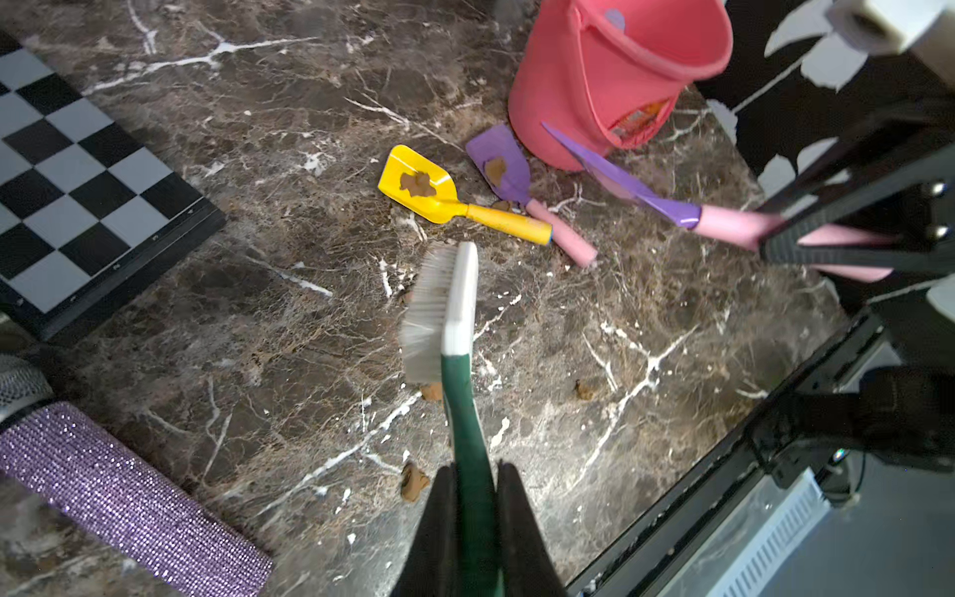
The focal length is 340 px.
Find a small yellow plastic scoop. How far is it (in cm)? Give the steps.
Position in the image: (416, 181)
Endpoints: (385, 165), (516, 236)
Apparent size = √((516 − 385)² + (236 − 165)²) = 149 px
Physical size ≈ 16.4 cm
Distance from the camera = focal length × physical size ÷ apparent size = 340 × 16.4 ÷ 149 = 37.4 cm
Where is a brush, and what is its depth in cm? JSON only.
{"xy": [435, 334], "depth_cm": 12.8}
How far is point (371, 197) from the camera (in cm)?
36.9
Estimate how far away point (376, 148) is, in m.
0.390
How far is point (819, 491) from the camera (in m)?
0.423
